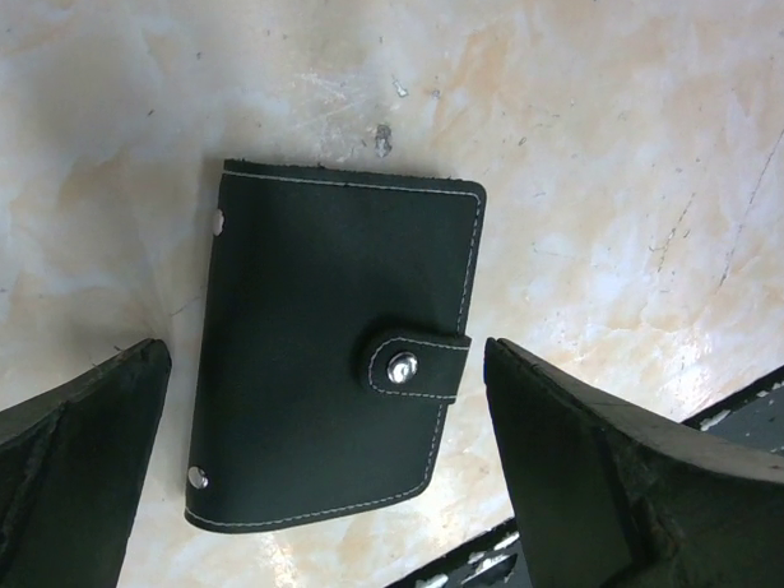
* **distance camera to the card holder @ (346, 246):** 15cm
